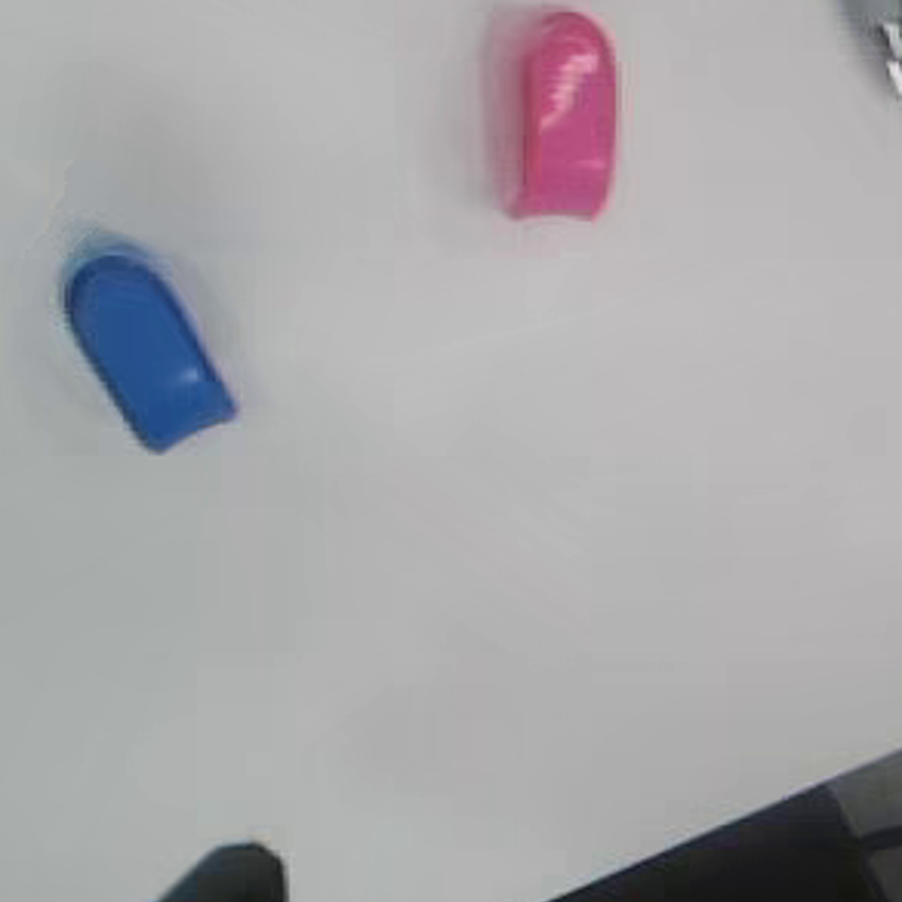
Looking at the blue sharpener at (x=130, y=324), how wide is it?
1.7 cm.
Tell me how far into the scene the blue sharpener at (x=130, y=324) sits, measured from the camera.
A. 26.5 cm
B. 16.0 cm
A.
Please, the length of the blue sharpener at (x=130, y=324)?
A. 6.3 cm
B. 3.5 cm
B.
